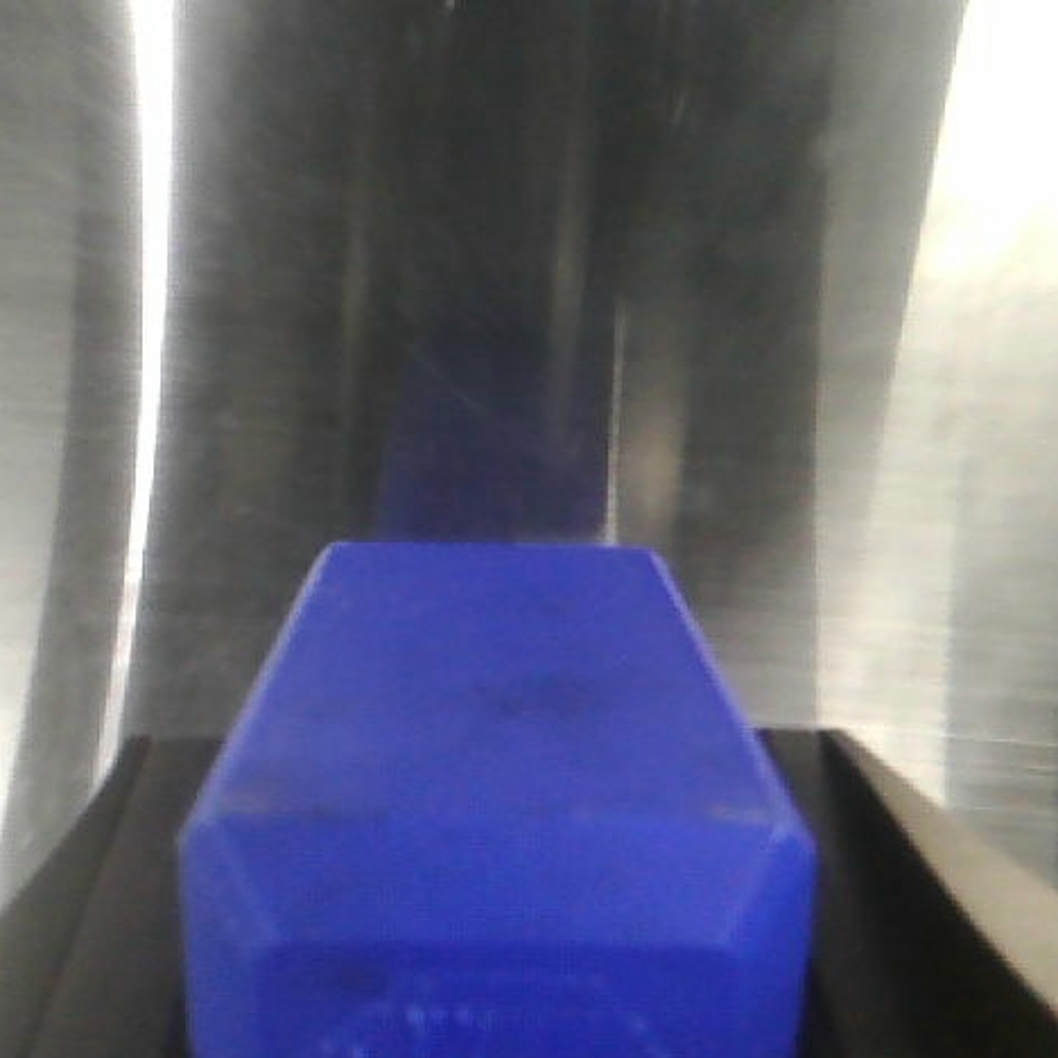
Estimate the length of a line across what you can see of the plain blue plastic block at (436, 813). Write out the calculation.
Real size ≈ 3.7 cm
Edges: (193, 813), (796, 813)
Apparent size = 796 - 193 = 603 px
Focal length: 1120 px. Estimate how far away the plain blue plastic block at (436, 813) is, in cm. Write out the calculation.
Depth = focal length · real size / apparent size = 1120 · 3.7 / 603 = 6.9 cm
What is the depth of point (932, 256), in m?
0.176
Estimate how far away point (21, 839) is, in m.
0.194
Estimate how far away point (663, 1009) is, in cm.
6.4
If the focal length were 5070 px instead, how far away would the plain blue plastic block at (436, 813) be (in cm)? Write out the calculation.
Depth = focal length · real size / apparent size = 5070 · 3.7 / 603 = 31.1 cm
